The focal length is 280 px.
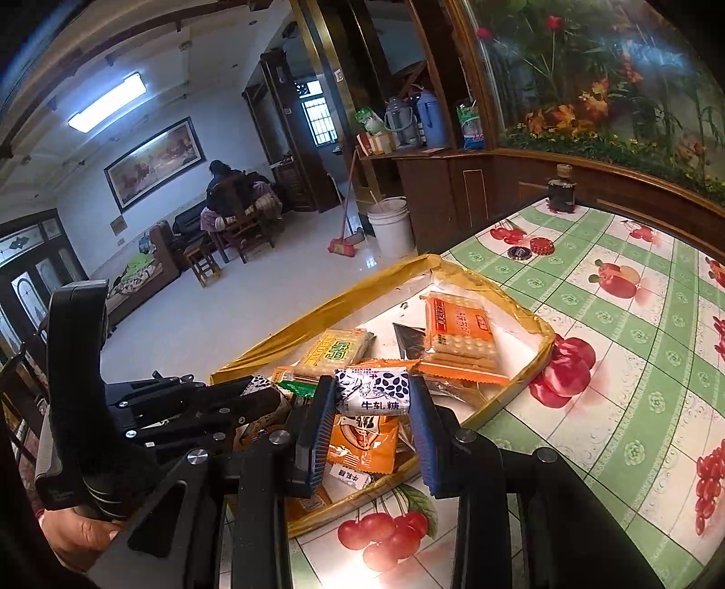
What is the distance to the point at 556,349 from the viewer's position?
0.222 meters

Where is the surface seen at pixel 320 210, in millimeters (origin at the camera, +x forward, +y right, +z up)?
(3610, -681, 1392)

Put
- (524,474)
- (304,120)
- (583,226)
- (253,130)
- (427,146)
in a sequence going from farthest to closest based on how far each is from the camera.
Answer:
1. (253,130)
2. (304,120)
3. (427,146)
4. (583,226)
5. (524,474)

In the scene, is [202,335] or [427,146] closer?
[427,146]

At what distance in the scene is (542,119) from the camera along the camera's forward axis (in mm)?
843

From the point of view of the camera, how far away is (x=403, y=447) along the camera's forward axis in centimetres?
16.8

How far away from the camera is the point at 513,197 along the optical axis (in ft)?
3.880

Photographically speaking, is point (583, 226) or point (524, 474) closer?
point (524, 474)

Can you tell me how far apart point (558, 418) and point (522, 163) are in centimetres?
128.1

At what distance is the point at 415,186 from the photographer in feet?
5.062

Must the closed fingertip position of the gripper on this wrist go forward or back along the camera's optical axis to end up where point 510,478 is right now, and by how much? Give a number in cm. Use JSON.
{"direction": "back", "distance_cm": 6.7}

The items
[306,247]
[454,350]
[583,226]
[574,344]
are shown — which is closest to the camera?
[454,350]

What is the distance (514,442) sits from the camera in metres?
0.174

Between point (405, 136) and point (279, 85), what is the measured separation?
2.564m

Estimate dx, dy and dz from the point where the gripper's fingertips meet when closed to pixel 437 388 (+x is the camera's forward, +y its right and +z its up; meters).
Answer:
(0.065, 0.048, -0.019)

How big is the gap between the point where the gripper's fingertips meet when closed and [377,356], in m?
0.154

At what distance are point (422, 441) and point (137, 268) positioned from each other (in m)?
5.008

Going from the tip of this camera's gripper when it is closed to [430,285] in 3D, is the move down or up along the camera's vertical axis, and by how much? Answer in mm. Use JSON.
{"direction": "up", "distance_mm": 69}

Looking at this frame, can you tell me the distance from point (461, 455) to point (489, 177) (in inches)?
58.39

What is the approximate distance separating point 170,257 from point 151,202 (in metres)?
1.247

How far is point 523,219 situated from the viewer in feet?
1.407

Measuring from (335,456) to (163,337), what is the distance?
112.76 inches

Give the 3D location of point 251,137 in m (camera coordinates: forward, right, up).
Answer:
(3.880, -2.072, 3.053)

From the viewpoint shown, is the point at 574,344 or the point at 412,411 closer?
the point at 412,411

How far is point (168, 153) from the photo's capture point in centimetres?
329.9

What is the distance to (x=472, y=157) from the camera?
118.2 cm

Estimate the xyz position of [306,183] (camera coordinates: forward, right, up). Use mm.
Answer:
(3437, -852, 1739)
